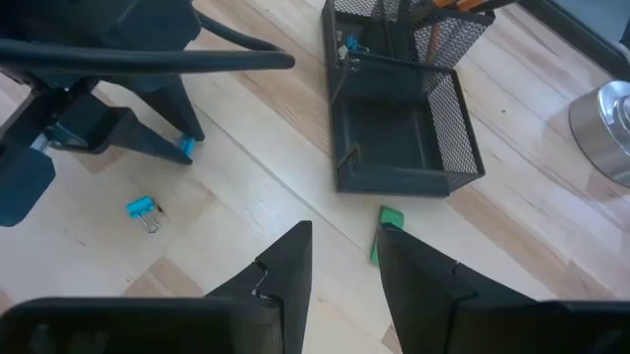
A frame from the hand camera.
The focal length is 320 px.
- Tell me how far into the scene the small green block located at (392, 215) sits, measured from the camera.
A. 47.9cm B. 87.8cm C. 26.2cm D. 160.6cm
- C
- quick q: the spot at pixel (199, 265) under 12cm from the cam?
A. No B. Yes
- A
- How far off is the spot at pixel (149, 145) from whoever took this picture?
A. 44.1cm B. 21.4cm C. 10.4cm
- B
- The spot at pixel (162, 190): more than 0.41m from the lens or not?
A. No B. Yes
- A
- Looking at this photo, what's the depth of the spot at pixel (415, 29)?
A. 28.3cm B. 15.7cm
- A
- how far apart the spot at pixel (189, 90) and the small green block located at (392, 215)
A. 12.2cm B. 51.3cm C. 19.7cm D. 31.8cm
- C
